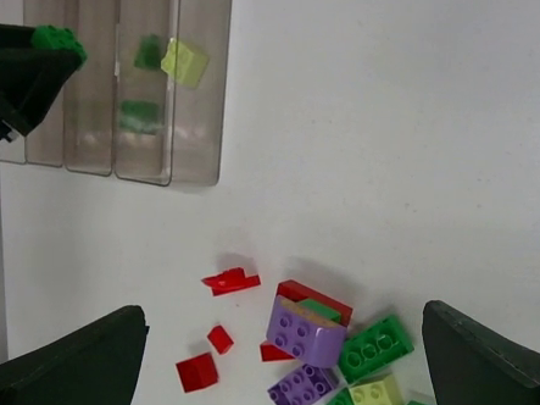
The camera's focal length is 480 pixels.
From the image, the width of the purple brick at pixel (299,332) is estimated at 0.035 m.
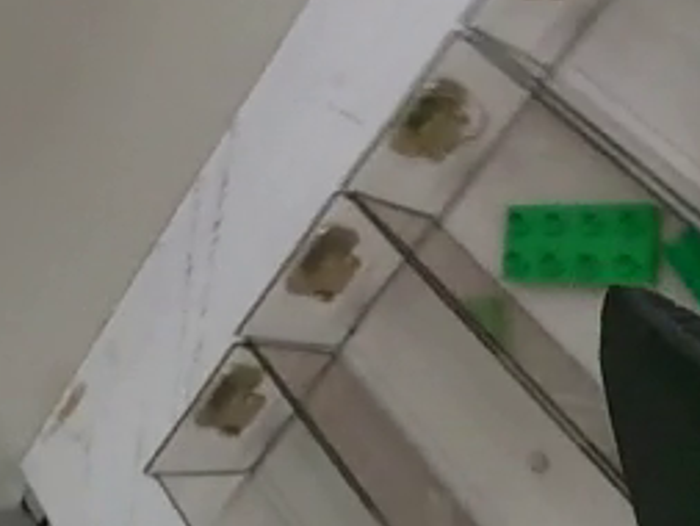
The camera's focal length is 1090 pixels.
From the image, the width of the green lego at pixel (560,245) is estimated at 0.031 m.
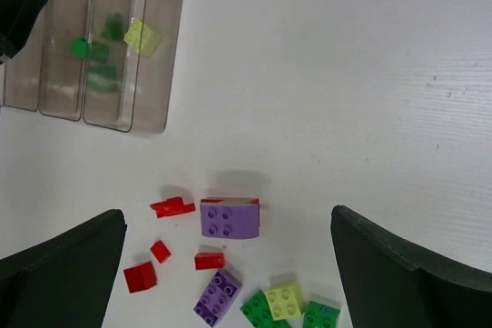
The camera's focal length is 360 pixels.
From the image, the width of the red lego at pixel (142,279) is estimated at 0.037 m.
